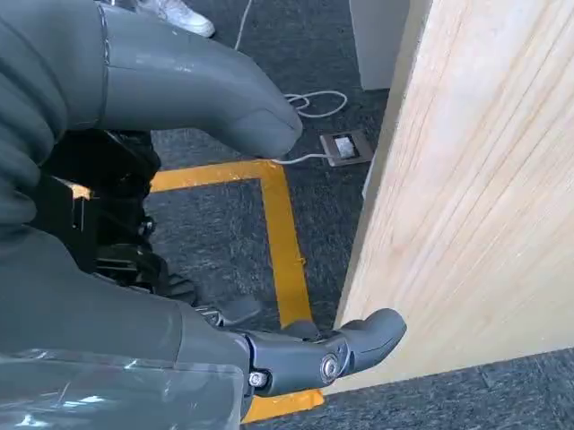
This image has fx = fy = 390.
Camera distance of pixel <491, 362>?
(1) 263.9 cm
(2) 134.3 cm
(3) 68.3 cm
-> (3) 68.3 cm
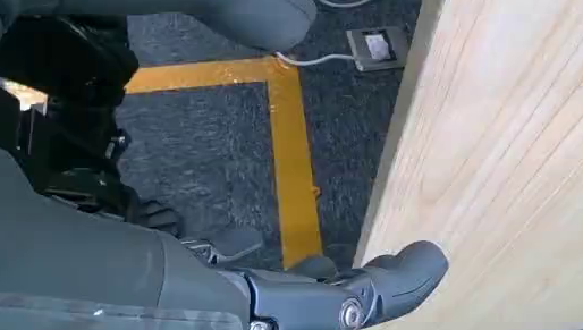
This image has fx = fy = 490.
Camera distance of pixel <484, 285>?
(1) 92.0 cm
(2) 44.0 cm
-> (2) 44.0 cm
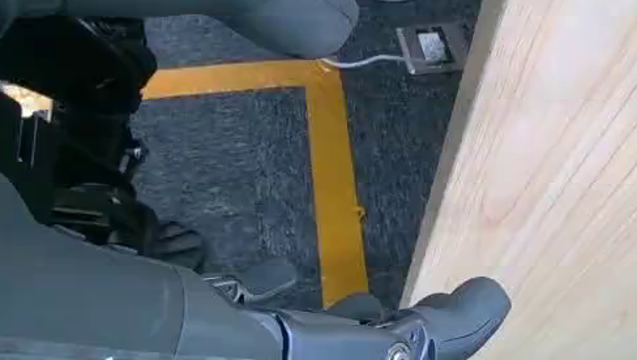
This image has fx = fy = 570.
Camera distance of pixel <607, 38>?
(1) 17.0 cm
(2) 29.1 cm
-> (1) 17.0 cm
